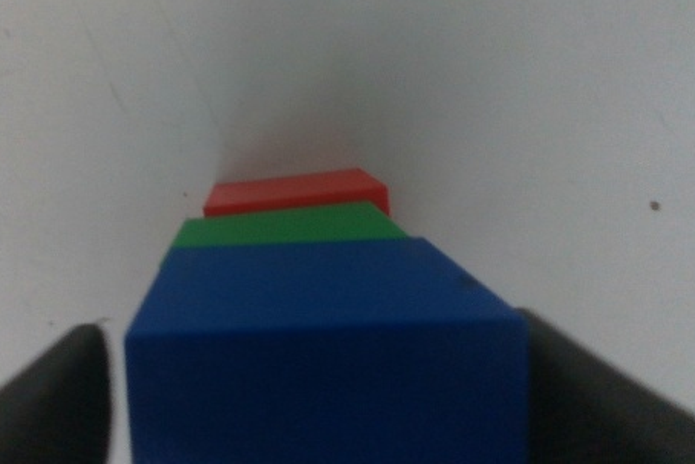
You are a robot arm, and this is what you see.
(1) In a straight line, how far is the small deep-blue cube at (332, 351) from the fingertips? In m, please. Tell me briefly.
Solution: Looks like 0.023 m.
